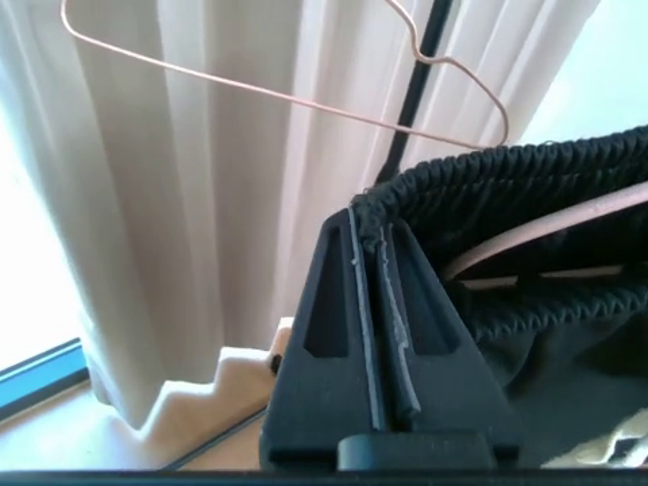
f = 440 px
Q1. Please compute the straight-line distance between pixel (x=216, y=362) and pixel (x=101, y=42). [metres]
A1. 0.862

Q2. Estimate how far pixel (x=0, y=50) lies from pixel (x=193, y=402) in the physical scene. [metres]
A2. 0.951

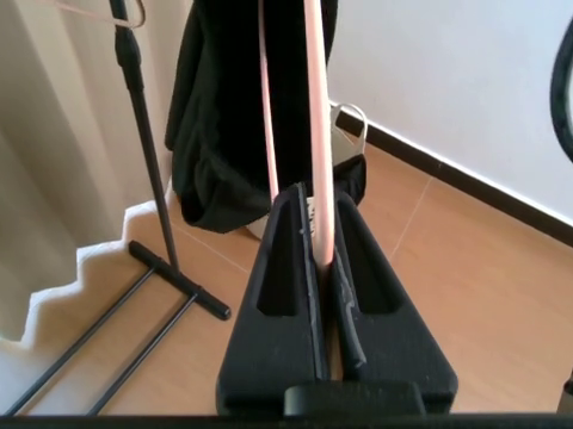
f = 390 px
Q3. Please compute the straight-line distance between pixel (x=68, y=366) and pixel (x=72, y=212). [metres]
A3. 0.417

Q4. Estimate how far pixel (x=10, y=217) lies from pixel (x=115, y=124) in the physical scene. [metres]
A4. 0.356

